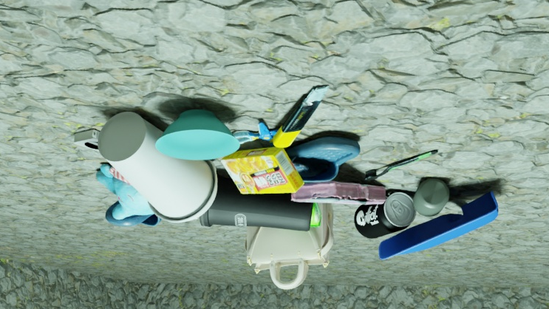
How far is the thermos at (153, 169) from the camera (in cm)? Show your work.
Edge pixels: (100, 130), (210, 205)
Real span parallel to the image plane ≈ 21.4 cm
Span in pixels = √((210 - 100)² + (205 - 130)²) = 133 px
Focal length ≈ 680 px
Distance = focal length · real span / span in pixels = 680 · 21.4 / 133 = 109.4 cm
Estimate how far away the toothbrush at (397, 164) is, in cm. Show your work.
Edge pixels: (364, 177), (438, 152)
Real span parallel to the image plane ≈ 13.3 cm
Span in pixels = √((438 - 364)² + (177 - 152)²) = 78 px
Distance = focal length · real span / span in pixels = 680 · 13.3 / 78 = 115.9 cm
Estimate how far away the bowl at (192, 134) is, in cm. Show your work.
Edge pixels: (155, 143), (240, 143)
Real span parallel to the image plane ≈ 12.4 cm
Span in pixels = 240 - 155 = 85 px
Distance = focal length · real span / span in pixels = 680 · 12.4 / 85 = 99.2 cm
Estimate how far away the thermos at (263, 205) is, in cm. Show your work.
Edge pixels: (216, 194), (310, 229)
Real span parallel to the image plane ≈ 19.1 cm
Span in pixels = √((310 - 216)² + (229 - 194)²) = 100 px
Distance = focal length · real span / span in pixels = 680 · 19.1 / 100 = 129.9 cm
